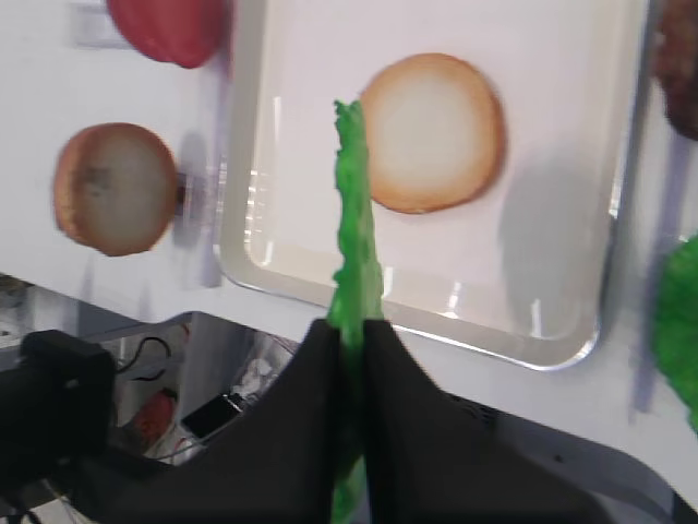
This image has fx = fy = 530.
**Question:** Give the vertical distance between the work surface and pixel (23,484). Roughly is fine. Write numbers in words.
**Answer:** Seventy-one millimetres

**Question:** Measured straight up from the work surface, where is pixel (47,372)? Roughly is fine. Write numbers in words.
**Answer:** Forty-eight millimetres

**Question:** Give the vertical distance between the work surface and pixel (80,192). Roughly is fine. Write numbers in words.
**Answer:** Ninety-eight millimetres

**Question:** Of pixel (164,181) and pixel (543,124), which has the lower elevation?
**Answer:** Pixel (543,124)

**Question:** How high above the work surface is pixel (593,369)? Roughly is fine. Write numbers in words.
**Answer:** Zero millimetres

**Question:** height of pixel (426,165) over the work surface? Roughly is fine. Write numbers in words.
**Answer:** Twenty millimetres

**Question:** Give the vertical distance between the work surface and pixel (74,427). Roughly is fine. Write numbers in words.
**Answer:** Thirty-two millimetres

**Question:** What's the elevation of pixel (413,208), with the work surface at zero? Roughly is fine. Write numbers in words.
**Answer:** Fifteen millimetres

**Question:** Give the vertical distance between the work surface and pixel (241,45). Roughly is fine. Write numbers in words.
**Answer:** Sixteen millimetres

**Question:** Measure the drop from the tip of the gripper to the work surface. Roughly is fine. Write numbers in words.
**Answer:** Two hundred twenty-two millimetres

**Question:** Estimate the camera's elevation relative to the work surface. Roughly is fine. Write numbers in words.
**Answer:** Three hundred thirty-one millimetres

